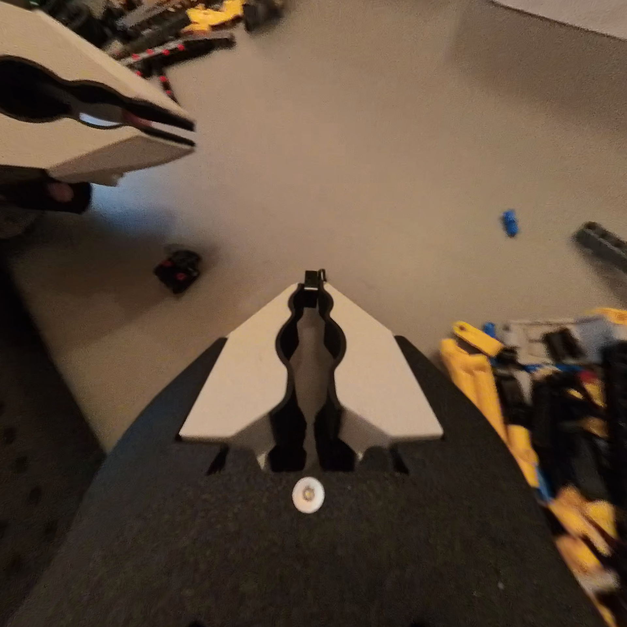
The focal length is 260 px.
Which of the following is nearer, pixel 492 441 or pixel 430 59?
pixel 492 441

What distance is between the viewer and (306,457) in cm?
14.7

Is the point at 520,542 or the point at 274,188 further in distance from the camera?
the point at 274,188

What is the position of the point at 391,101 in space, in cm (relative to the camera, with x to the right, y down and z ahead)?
(6.0, -16.4, 20.4)

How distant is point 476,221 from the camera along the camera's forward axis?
166 mm

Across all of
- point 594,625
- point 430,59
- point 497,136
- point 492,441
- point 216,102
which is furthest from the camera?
point 216,102

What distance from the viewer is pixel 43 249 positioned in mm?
227

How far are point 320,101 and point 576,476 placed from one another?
28.7 cm

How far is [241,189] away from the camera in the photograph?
20.7cm

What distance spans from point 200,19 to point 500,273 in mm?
371

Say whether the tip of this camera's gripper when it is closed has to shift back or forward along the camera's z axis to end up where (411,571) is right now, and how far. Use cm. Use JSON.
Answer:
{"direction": "back", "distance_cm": 11.2}

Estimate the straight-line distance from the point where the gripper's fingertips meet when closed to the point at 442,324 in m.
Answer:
0.080

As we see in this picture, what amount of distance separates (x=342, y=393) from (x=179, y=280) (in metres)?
0.154

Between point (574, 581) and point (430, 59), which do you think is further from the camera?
point (430, 59)

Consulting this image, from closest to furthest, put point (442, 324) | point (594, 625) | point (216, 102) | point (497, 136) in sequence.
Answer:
point (594, 625), point (442, 324), point (497, 136), point (216, 102)

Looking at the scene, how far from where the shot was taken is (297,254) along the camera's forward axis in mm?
183

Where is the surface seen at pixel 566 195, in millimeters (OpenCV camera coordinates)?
(154, -72, 161)

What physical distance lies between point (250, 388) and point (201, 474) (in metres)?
0.024

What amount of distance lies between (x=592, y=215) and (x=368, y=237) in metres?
0.129

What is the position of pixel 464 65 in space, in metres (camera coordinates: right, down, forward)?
(0.115, -0.189, 0.200)

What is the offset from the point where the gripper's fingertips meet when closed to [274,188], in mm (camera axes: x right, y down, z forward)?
(-29, -81, 50)

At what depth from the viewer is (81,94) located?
0.402 ft

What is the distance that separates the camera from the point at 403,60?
0.699 feet

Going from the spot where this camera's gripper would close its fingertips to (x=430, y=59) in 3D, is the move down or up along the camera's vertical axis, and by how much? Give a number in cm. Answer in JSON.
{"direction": "up", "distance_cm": 18.5}

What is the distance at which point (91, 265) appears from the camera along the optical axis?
212 millimetres

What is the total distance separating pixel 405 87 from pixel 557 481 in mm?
269

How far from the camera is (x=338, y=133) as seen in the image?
20.5 cm
